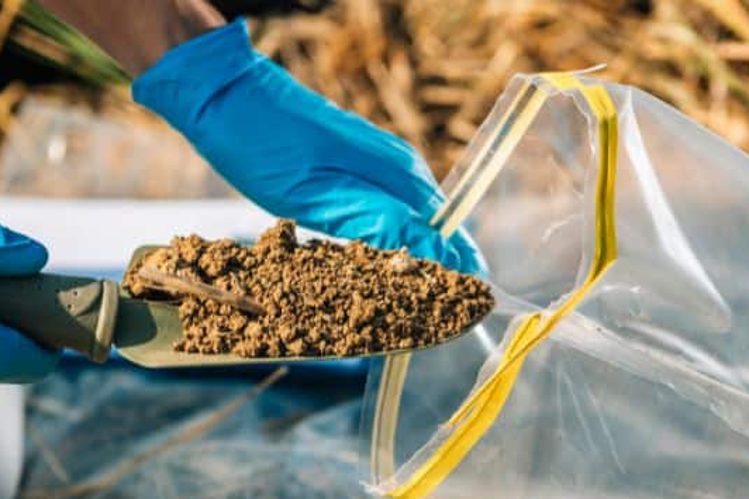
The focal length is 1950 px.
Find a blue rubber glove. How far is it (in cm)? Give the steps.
Location: (299, 147)
Endpoints: (158, 62), (482, 265)
Span in the image = sqrt((482 - 158)^2 + (265 - 62)^2) = 382 px
Physical span: about 17.0 cm
Depth = focal length * physical span / span in the image = 1950 * 17.0 / 382 = 86.8 cm
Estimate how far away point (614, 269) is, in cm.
78.6
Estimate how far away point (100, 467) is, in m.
0.986
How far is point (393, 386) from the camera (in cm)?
82.2
